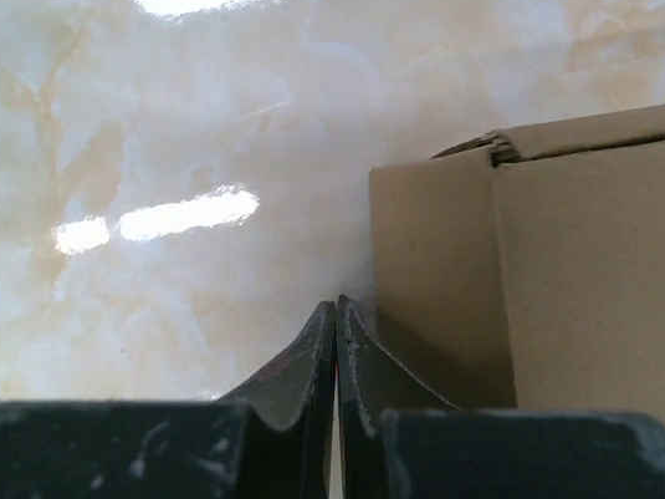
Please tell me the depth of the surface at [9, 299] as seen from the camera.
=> 5.8in or so.
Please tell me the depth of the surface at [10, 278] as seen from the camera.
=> 5.8in or so.
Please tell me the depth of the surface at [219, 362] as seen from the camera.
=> 6.0in or so.
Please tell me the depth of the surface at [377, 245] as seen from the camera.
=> 5.7in or so.
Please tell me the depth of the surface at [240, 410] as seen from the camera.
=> 1.4in or so.
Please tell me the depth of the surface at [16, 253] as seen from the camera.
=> 5.7in or so.
